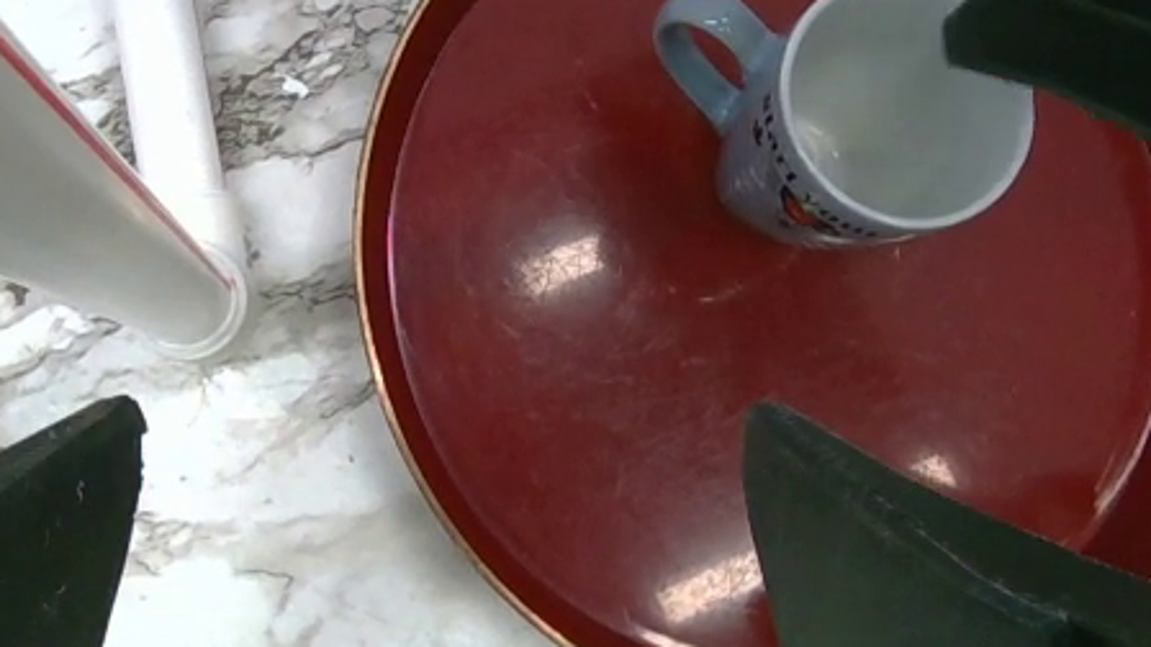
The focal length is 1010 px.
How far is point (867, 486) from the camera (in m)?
0.106
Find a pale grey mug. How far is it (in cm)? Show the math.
Position in the image: (864, 142)
Endpoints: (710, 120), (1031, 97)
Apparent size = sqrt((1031 - 710)**2 + (120 - 97)**2) = 322 px
Actual size ~ 8.8 cm
Depth = focal length * actual size / apparent size = 1010 * 8.8 / 322 = 27.6 cm
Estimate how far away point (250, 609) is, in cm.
31.3
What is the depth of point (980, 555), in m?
0.088
